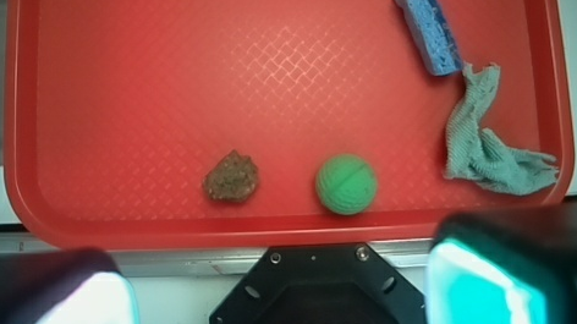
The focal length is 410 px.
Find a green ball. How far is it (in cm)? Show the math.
Location: (345, 184)
Endpoints: (318, 194), (374, 175)
Apparent size = √((374 - 318)² + (194 - 175)²) = 59 px
Actual size ≈ 3.9 cm
Distance = focal length × actual size / apparent size = 410 × 3.9 / 59 = 27.1 cm
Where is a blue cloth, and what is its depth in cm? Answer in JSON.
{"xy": [483, 138], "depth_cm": 28.1}
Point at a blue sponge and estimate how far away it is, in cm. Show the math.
Location: (430, 28)
Endpoints: (412, 38), (446, 23)
Apparent size = √((446 - 412)² + (38 - 23)²) = 37 px
Actual size ≈ 2.5 cm
Distance = focal length × actual size / apparent size = 410 × 2.5 / 37 = 27.7 cm
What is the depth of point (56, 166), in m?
0.29
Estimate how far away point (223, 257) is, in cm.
29.2
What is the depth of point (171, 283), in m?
0.29
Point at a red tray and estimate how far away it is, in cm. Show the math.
Location: (160, 76)
Endpoints: (6, 52), (560, 36)
Apparent size = √((560 - 6)² + (52 - 36)²) = 554 px
Actual size ≈ 40.6 cm
Distance = focal length × actual size / apparent size = 410 × 40.6 / 554 = 30.0 cm
